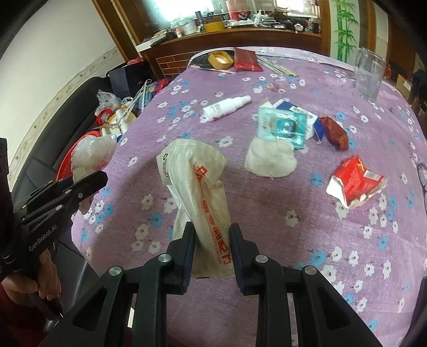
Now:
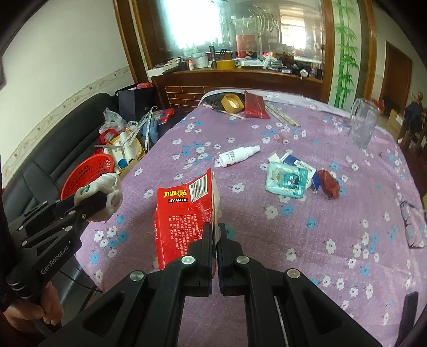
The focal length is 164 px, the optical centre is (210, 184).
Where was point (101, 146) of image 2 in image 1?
[99, 128]
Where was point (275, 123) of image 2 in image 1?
[269, 75]
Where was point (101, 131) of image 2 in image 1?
[96, 113]
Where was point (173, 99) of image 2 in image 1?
[166, 69]
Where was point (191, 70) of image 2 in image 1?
[180, 37]
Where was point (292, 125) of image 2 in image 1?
[289, 75]
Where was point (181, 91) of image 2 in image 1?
[172, 60]
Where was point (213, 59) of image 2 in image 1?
[201, 24]
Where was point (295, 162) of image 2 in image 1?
[291, 108]
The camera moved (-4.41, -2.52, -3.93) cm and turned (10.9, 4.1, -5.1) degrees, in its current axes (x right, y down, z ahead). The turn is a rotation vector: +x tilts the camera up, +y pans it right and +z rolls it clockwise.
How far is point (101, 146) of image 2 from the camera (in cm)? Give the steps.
In image 1: (99, 128)
Lens distortion: too large to triangulate
Estimated depth ≈ 94.4 cm
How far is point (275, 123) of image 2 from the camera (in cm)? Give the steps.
In image 1: (269, 75)
Lens distortion: too large to triangulate
Estimated depth ≈ 46.1 cm
